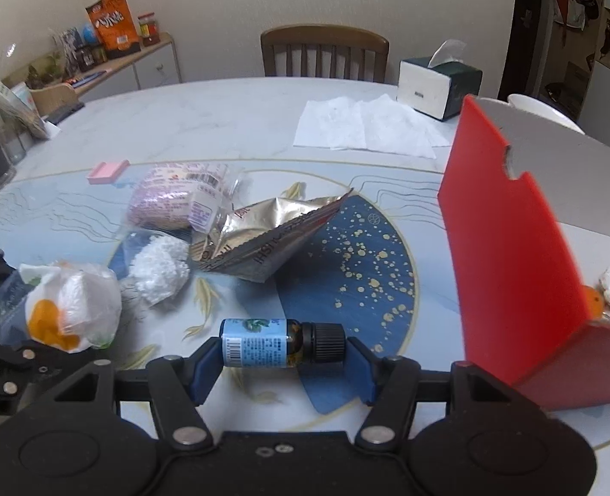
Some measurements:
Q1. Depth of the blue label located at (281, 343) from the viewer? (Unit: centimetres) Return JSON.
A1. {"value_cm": 12.8}

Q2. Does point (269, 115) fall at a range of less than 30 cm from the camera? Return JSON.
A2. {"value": false}

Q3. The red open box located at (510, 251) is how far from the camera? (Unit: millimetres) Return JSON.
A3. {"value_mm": 144}

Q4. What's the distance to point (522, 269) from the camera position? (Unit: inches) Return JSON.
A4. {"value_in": 5.1}

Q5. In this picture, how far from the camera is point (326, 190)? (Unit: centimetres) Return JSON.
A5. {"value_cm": 29.3}

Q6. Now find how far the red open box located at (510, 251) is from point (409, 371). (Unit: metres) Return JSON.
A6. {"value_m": 0.104}

